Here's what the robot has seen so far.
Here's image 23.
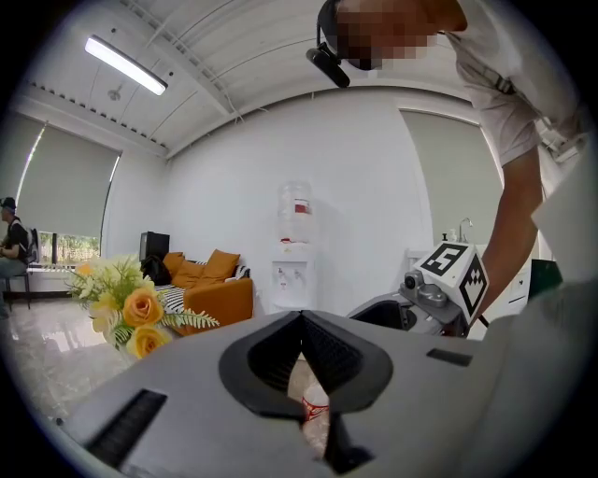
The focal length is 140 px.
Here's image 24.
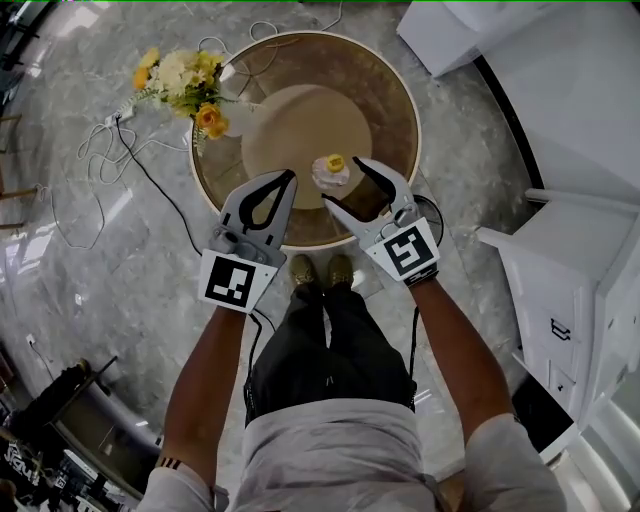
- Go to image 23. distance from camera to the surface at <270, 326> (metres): 0.082
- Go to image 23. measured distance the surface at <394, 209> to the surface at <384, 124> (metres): 0.971
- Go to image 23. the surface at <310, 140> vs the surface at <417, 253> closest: surface at <417, 253>
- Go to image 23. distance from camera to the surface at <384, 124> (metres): 1.111
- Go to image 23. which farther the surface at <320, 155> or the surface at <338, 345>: surface at <320, 155>
